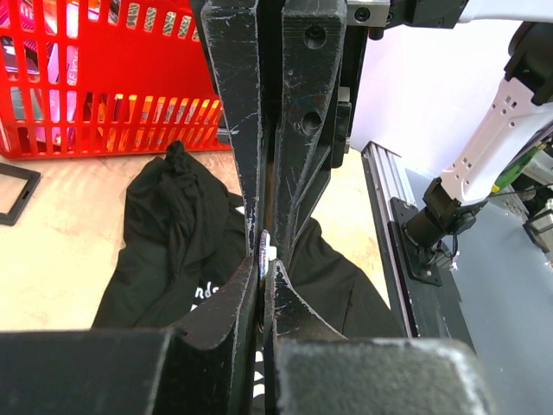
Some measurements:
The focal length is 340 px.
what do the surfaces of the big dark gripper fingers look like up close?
they're black and covered in scuffs and pale scratches, especially along the edges.

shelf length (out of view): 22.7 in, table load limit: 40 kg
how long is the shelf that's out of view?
22.7 in

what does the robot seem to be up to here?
it looks like it's handling a black garment on the table, maybe to fold it or put it in the basket.

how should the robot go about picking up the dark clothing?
pinch a raised fold of the fabric and lift it slowly so it doesn't slip or snag.

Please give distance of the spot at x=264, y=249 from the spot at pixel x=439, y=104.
76.6 cm.

